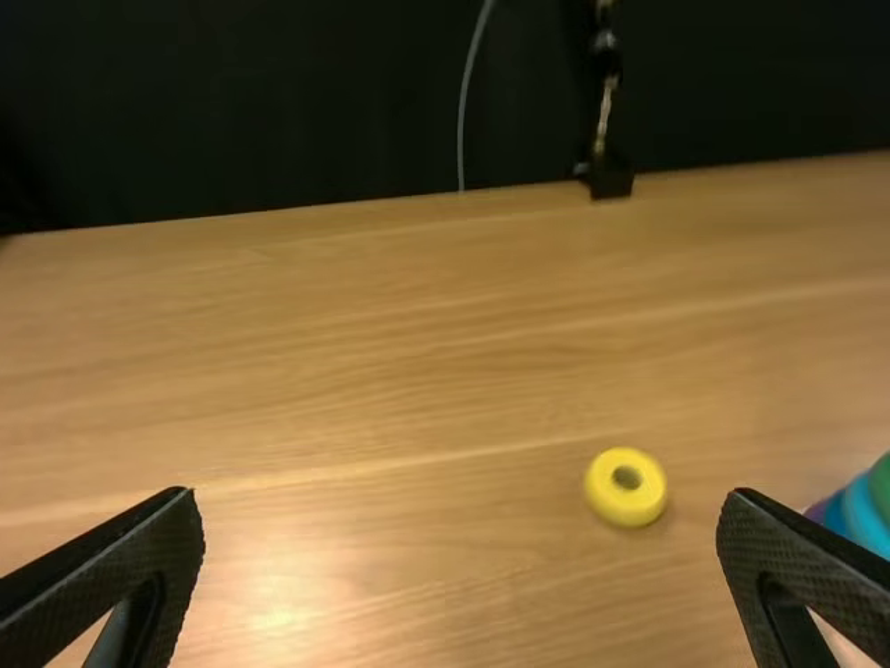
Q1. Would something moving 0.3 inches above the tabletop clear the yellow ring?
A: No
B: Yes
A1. A

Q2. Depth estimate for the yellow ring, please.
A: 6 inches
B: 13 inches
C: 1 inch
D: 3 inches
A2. B

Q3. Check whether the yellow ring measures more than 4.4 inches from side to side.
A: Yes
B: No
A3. B

